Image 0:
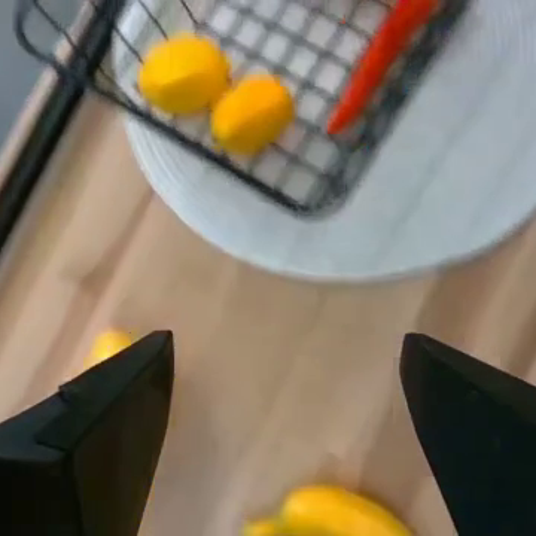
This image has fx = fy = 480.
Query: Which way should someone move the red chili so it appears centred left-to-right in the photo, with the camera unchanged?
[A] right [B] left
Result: [B] left
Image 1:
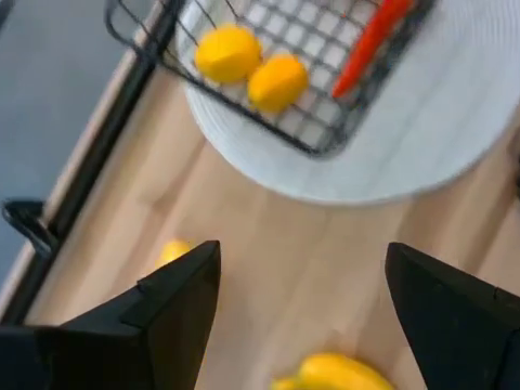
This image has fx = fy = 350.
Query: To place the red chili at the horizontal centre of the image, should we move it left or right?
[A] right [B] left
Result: [B] left
